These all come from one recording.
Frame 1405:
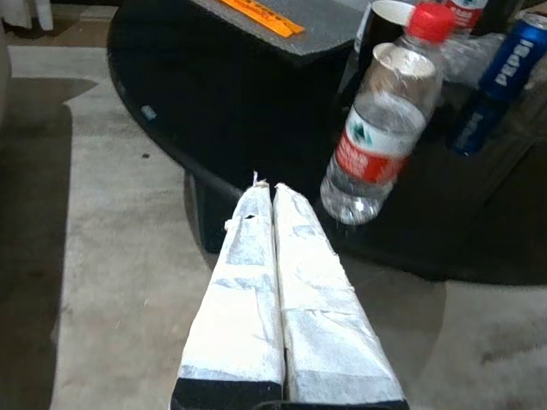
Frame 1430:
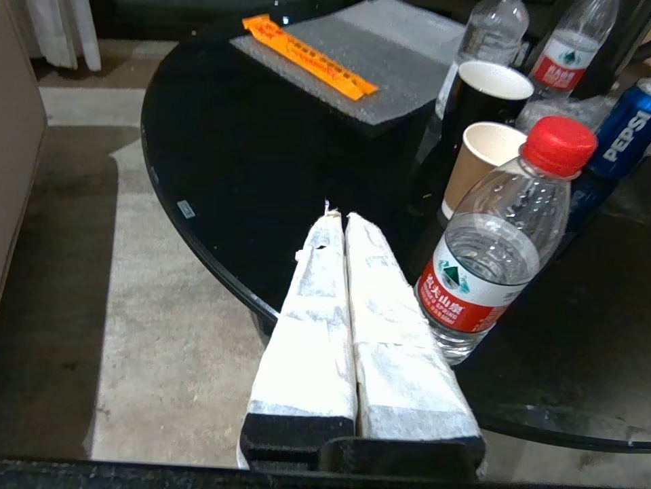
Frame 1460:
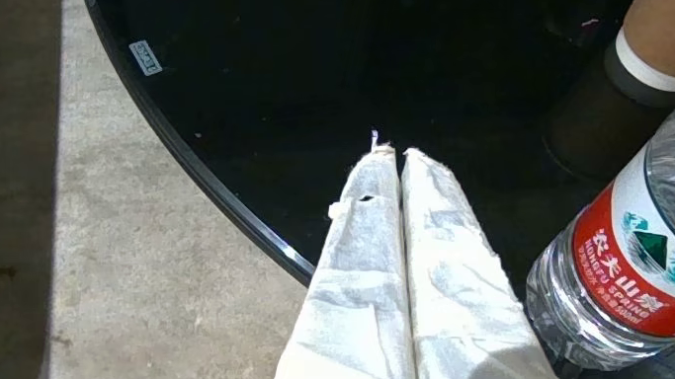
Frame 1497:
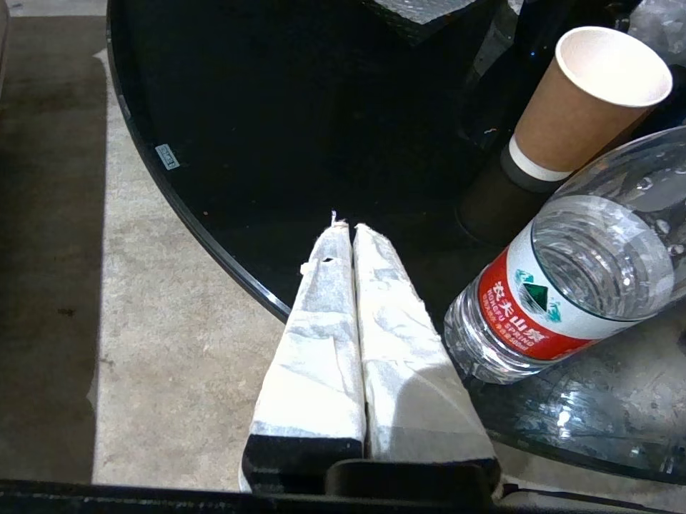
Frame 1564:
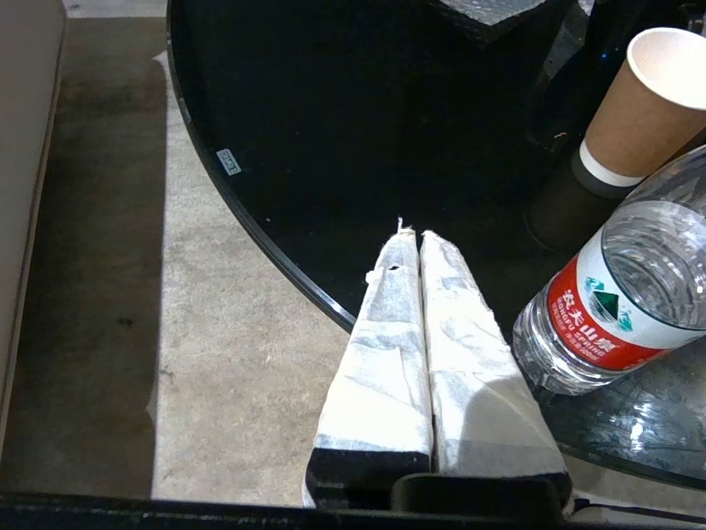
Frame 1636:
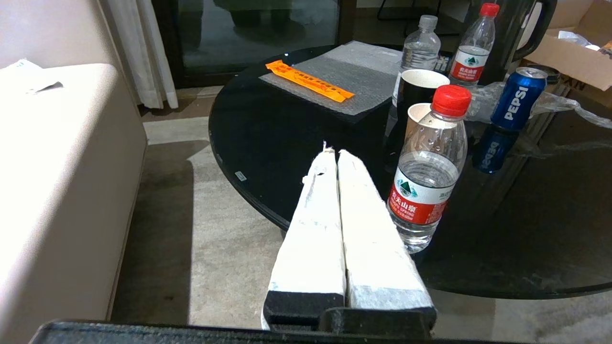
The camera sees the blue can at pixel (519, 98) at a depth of 592 mm.
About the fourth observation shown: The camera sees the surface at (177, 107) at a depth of 371 mm.
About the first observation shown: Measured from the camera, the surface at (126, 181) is 1030 mm away.
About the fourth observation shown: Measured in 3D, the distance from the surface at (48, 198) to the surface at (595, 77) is 832 mm.
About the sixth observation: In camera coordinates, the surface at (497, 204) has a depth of 474 mm.
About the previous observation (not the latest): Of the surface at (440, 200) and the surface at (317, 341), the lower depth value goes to the surface at (440, 200).
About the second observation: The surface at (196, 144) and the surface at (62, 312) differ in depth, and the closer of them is the surface at (196, 144).
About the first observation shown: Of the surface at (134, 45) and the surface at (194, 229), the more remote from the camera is the surface at (194, 229).
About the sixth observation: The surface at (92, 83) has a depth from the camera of 751 mm.
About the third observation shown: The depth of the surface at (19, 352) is 686 mm.
